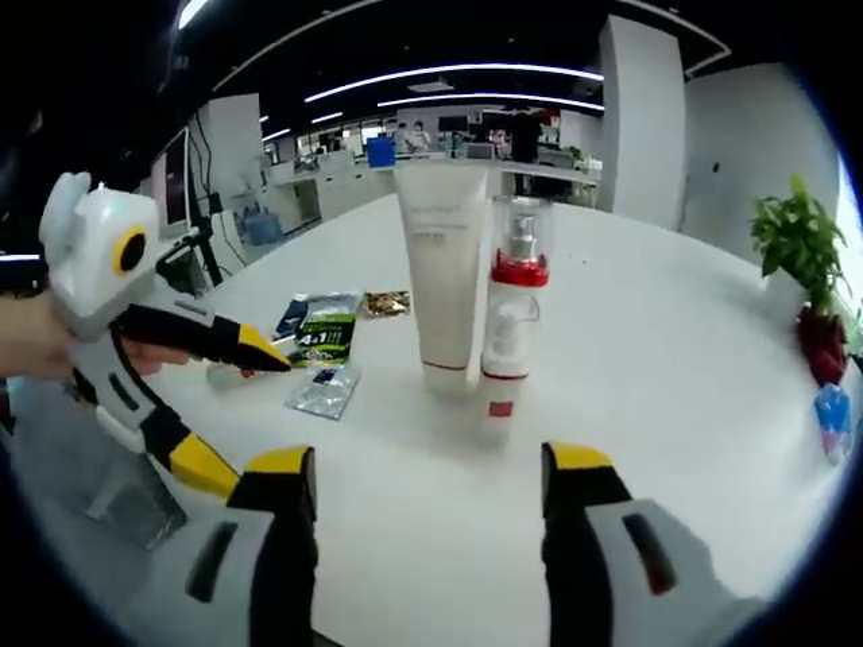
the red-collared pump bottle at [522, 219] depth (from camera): 15.2cm
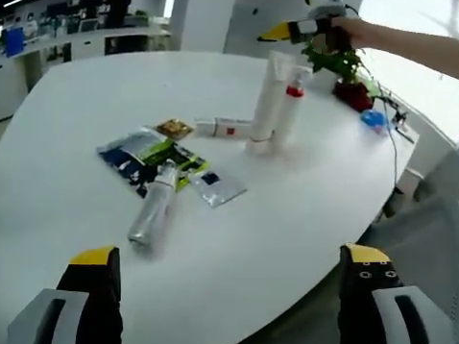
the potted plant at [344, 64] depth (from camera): 80.4cm
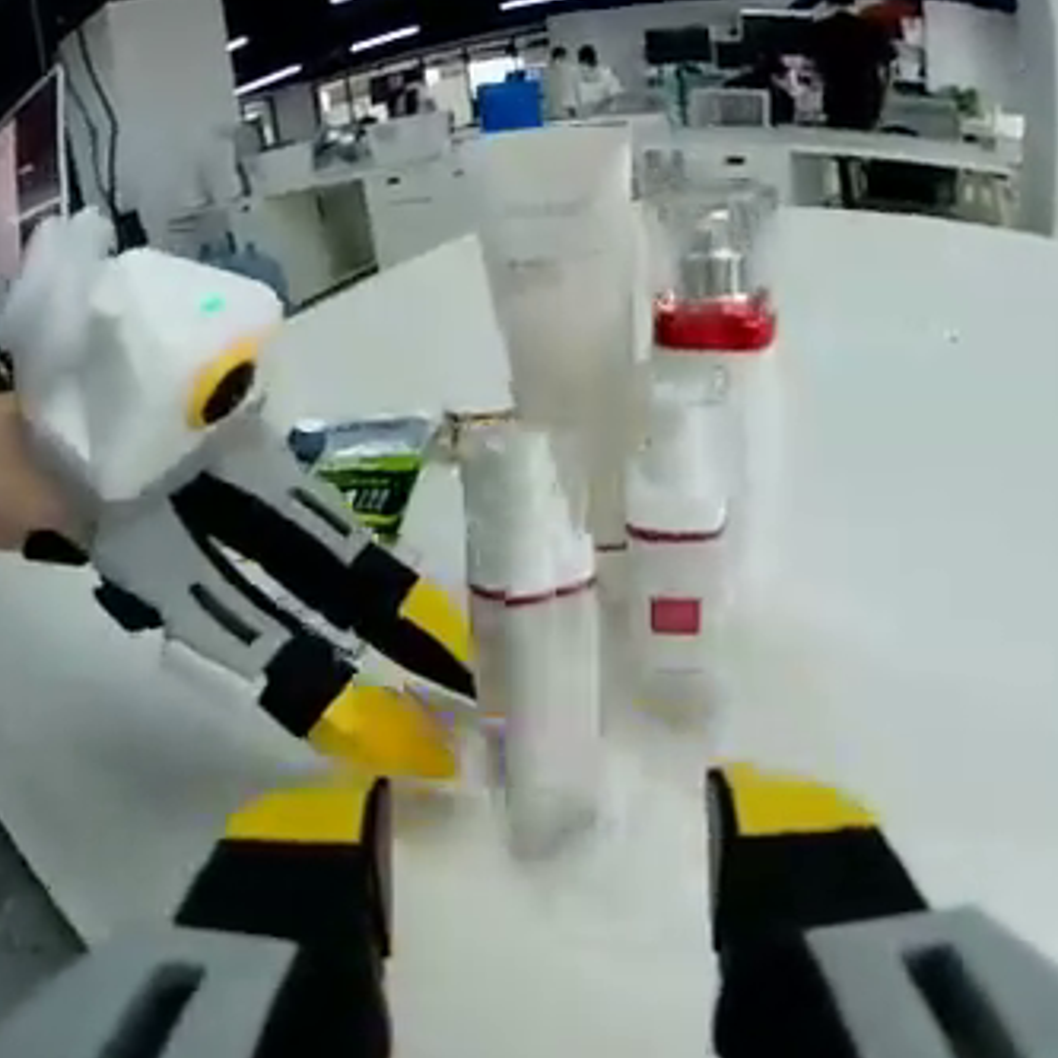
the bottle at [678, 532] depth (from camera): 17.6cm
